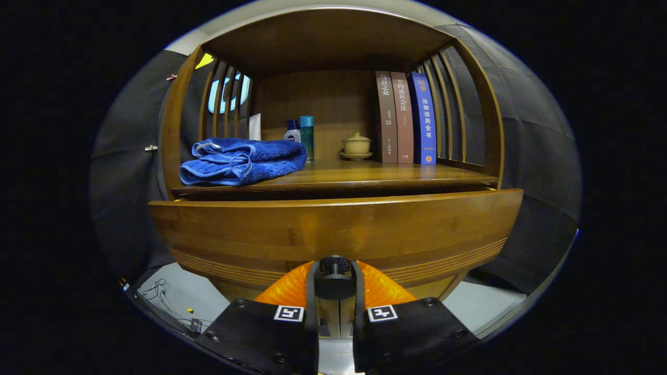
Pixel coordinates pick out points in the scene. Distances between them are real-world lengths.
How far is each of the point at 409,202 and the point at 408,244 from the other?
0.048 meters

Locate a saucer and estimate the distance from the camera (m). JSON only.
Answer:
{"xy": [357, 157], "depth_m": 0.423}

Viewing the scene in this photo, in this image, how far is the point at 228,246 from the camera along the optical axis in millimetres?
143

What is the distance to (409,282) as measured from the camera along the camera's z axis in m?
0.156

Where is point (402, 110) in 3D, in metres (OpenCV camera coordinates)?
(0.145, -0.216, 0.322)

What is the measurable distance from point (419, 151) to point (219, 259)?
0.423m

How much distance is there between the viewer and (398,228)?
14.3cm

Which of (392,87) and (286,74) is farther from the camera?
(286,74)

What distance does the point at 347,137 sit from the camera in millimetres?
490

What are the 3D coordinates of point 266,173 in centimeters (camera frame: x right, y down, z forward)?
(-9.1, -3.0, 20.2)

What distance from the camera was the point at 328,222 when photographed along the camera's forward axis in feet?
0.456

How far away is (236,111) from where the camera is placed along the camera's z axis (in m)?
0.362

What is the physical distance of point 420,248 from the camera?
0.150m

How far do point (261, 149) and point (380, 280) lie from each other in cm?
22.0

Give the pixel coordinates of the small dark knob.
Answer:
(334,266)

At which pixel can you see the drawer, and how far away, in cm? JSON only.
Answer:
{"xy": [333, 229], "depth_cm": 14.1}

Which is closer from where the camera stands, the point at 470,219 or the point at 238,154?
the point at 470,219

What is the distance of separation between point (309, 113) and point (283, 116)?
0.083m

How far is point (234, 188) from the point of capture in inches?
7.11

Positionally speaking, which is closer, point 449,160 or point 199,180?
point 199,180
